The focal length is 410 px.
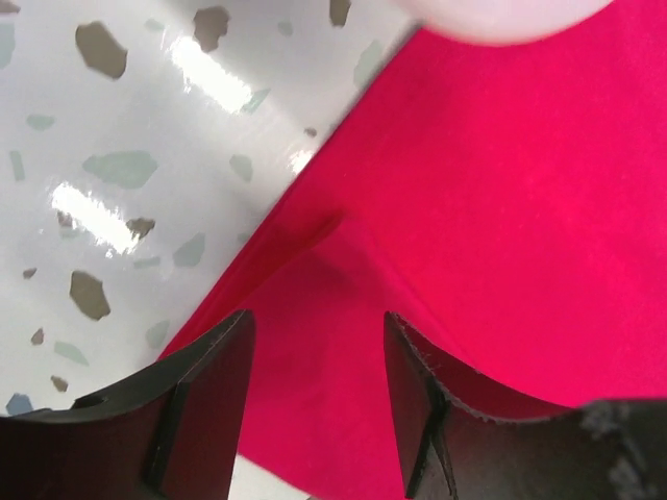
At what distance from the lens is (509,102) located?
0.183 metres

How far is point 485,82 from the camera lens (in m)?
0.178

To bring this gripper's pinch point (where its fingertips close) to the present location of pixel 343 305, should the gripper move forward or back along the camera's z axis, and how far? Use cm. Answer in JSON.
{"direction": "forward", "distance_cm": 3.8}

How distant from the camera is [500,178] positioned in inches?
7.50

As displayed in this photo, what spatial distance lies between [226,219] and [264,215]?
0.050 feet

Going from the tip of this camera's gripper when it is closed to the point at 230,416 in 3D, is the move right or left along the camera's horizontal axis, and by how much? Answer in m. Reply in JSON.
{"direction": "left", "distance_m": 0.023}

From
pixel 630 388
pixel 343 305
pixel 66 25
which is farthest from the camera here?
pixel 630 388

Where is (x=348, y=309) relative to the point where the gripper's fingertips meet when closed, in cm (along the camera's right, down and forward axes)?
(1.2, 0.2, 3.9)

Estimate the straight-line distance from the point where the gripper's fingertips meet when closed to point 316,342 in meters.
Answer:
0.042

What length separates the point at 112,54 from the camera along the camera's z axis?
14.4 cm

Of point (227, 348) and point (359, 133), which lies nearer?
point (227, 348)

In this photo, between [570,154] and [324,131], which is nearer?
[324,131]

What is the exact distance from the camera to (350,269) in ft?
0.600

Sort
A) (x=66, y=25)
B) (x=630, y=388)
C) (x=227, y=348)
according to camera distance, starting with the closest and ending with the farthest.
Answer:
(x=227, y=348), (x=66, y=25), (x=630, y=388)

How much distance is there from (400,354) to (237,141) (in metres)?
0.104

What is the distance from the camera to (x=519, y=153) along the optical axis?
0.190 meters

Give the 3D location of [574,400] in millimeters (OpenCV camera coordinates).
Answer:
(137, 86, 235)

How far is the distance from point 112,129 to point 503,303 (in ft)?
0.629

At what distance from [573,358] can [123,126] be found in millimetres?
250

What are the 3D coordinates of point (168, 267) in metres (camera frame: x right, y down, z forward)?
(-0.070, 0.006, 0.165)

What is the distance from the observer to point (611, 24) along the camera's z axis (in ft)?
0.609

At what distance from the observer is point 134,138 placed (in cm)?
15.1

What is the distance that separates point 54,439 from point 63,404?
0.155 meters

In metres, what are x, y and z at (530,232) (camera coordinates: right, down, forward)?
(0.095, -0.010, 0.201)

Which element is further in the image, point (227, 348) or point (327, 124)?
point (327, 124)

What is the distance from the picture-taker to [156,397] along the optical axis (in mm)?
73

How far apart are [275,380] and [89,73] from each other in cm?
14.3
